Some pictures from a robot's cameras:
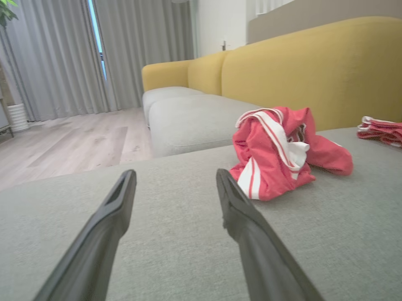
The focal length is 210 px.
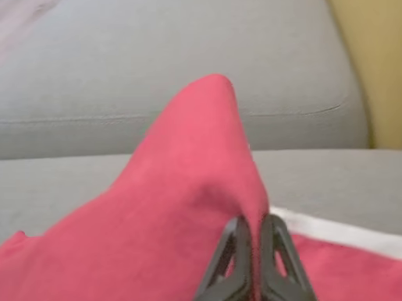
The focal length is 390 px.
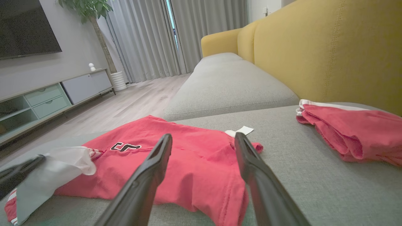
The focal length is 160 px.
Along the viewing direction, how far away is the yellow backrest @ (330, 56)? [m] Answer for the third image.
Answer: 0.44 m from the camera.
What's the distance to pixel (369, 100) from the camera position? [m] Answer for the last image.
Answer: I'd estimate 0.46 m.
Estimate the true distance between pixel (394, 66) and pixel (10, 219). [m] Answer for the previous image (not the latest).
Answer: They're about 0.42 m apart.
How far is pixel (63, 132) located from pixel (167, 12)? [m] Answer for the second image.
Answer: Approximately 0.28 m.
